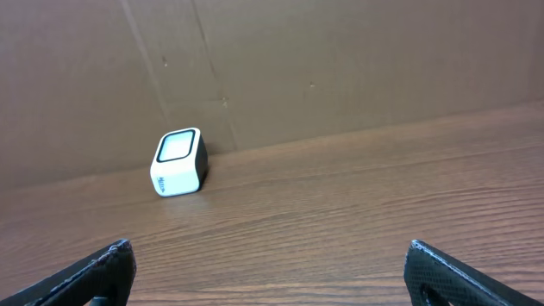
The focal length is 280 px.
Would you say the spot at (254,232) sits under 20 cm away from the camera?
no

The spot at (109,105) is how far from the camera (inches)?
About 25.8 in from the camera.

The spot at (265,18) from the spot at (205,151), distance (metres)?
Roughly 0.294 m in a straight line.

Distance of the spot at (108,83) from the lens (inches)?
It's 24.8 in away.

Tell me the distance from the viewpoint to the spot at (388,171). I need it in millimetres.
I'd estimate 453 mm.

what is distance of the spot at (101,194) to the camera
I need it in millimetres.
The spot at (101,194) sits about 612 mm away.

